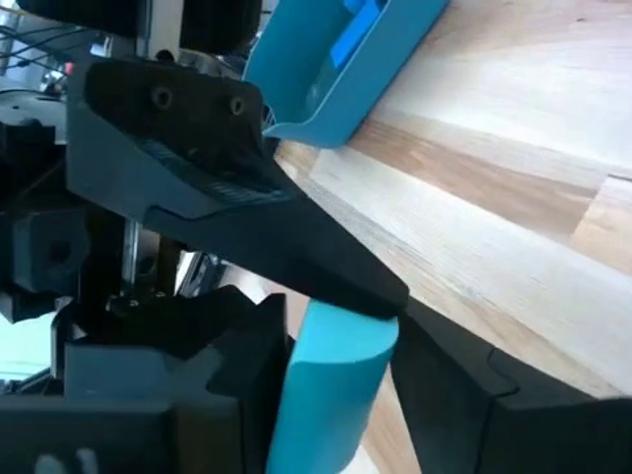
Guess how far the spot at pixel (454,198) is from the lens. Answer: The z-distance from the camera to the spot at pixel (454,198) is 11.1 in.
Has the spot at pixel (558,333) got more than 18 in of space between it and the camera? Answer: No
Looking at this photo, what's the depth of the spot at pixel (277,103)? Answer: The photo places the spot at pixel (277,103) at a depth of 17.6 in.
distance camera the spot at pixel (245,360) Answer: The distance between the lens and the spot at pixel (245,360) is 2.7 in.
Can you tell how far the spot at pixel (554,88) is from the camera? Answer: From the lens, the spot at pixel (554,88) is about 9.6 in away.
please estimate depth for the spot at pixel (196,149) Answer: The spot at pixel (196,149) sits 4.4 in from the camera.
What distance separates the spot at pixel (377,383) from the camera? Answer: The range from the camera to the spot at pixel (377,383) is 3.1 in.
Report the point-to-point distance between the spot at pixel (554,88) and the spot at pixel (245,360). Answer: Going straight from the spot at pixel (554,88) to the spot at pixel (245,360) covers 9.8 in.
